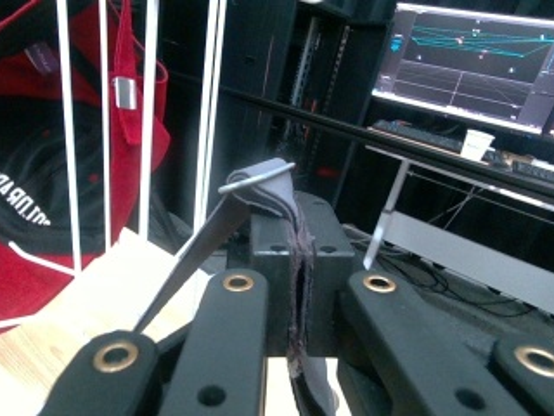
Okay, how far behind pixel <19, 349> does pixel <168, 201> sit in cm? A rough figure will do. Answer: 141 cm
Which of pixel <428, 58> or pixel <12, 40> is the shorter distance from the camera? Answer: pixel <12, 40>
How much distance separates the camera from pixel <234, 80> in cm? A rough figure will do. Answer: 158 cm
